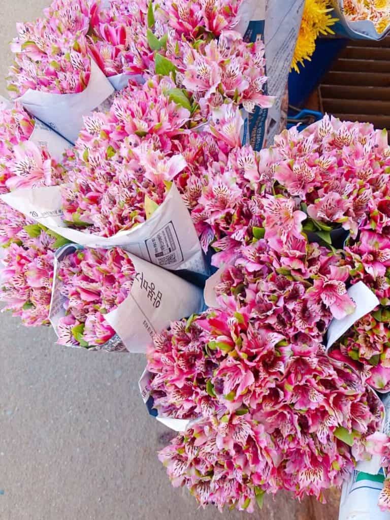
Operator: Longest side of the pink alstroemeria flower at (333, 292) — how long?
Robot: about 6.3 cm
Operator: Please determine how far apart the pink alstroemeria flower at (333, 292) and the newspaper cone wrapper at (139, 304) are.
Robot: about 24.2 cm
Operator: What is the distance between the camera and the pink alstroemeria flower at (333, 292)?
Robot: about 74.1 cm
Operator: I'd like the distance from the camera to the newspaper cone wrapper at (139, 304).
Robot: about 78.2 cm
